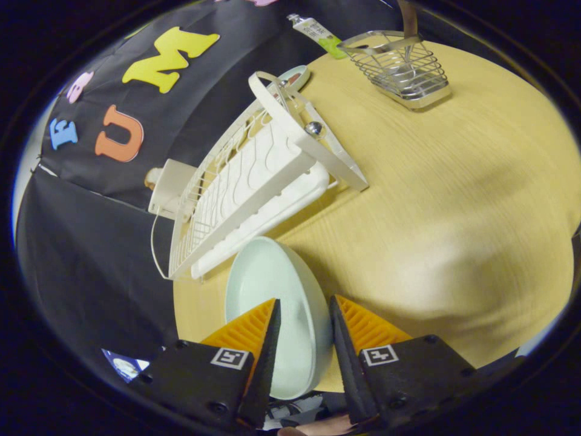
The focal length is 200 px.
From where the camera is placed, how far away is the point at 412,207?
0.12 m

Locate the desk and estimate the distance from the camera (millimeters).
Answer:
(455, 212), 93 millimeters

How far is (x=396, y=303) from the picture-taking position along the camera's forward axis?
0.337ft

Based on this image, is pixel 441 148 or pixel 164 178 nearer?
pixel 441 148

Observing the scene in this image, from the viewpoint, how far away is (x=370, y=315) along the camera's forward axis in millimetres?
97

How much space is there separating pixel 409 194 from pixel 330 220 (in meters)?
0.08

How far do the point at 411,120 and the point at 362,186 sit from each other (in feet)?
0.34

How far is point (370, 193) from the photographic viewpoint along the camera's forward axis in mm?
155

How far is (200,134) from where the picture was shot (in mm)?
690

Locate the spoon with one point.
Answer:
(408, 17)

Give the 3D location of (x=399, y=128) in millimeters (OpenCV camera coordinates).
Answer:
(106, -105, 153)

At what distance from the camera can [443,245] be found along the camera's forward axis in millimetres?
94

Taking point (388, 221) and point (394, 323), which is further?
point (388, 221)

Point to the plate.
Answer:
(275, 284)

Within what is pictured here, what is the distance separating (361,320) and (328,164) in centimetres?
11.7

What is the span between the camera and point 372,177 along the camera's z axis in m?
0.16

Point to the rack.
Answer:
[250, 181]

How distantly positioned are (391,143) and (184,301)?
2.200ft

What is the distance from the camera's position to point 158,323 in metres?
0.67

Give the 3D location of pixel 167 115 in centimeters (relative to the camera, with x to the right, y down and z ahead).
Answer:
(-51.3, -47.8, 56.1)

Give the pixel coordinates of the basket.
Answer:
(404,66)

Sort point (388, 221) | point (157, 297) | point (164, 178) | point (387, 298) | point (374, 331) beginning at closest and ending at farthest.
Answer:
point (374, 331)
point (387, 298)
point (388, 221)
point (164, 178)
point (157, 297)
